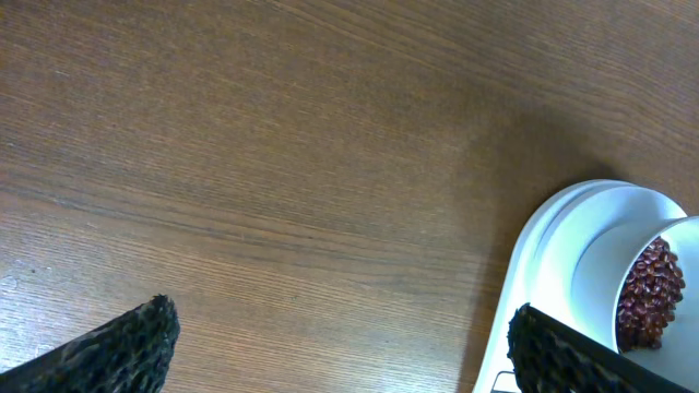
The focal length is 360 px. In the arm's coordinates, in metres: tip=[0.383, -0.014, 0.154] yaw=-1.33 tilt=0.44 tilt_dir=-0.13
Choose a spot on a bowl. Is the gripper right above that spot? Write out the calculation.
Bowl: pixel (609, 255)
Going straight down, the gripper lands at: (310, 233)
Offset right in the picture ≈ 0.191 m
Offset up in the picture ≈ -0.010 m
Picture right, in the arm's axes = (cos(yaw), sin(yaw)) = (cos(-1.33), sin(-1.33)) = (0.238, -0.971)
Picture up, in the arm's axes = (-sin(yaw), cos(yaw)) = (0.971, 0.238)
Move = offset right × picture right + offset up × picture up = 0.191 × (0.238, -0.971) + (-0.010) × (0.971, 0.238) = (0.036, -0.188) m
Goal = tip + move = (0.383, -0.014) + (0.036, -0.188) = (0.419, -0.202) m
Length of the move = √(0.036² + (-0.188)²) = 0.191 m
Lined up (within 0.02 m)? 0.191 ≥ 0.02, so no
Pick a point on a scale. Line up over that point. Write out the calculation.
Scale: pixel (595, 205)
Going straight down, the gripper lands at: (310, 233)
Offset right in the picture ≈ 0.201 m
Offset up in the picture ≈ 0.022 m
Picture right, in the arm's axes = (cos(yaw), sin(yaw)) = (cos(-1.33), sin(-1.33)) = (0.238, -0.971)
Picture up, in the arm's axes = (-sin(yaw), cos(yaw)) = (0.971, 0.238)
Move = offset right × picture right + offset up × picture up = 0.201 × (0.238, -0.971) + 0.022 × (0.971, 0.238) = (0.069, -0.190) m
Goal = tip + move = (0.383, -0.014) + (0.069, -0.190) = (0.452, -0.204) m
Length of the move = √(0.069² + (-0.190)²) = 0.202 m
Lined up before moving (within 0.02 m)? 0.202 ≥ 0.02, so no
